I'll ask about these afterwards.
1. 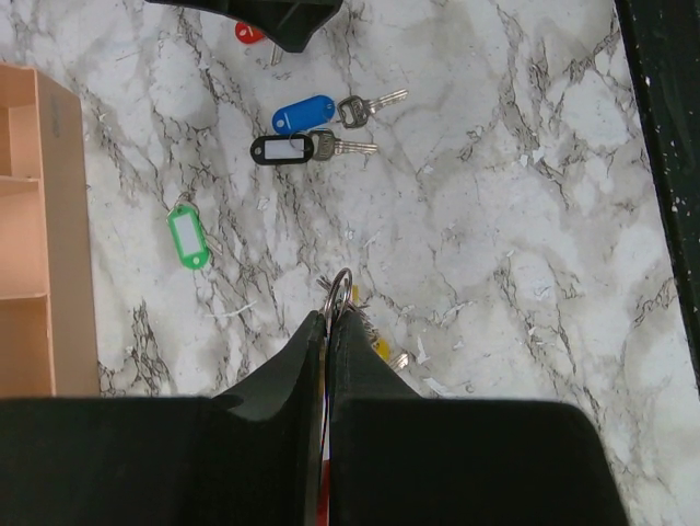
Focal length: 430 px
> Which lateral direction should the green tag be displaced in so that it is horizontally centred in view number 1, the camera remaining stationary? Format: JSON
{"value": "right"}
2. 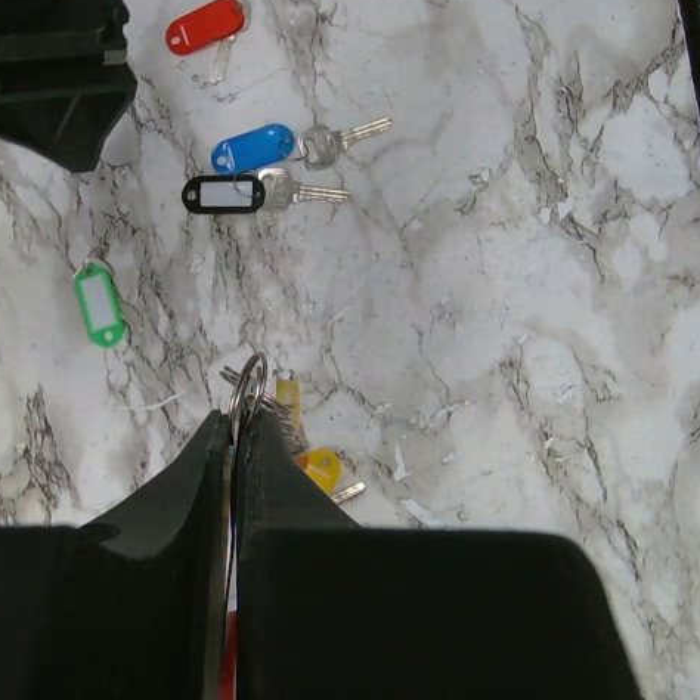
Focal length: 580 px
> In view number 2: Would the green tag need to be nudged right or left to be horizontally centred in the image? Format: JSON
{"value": "right"}
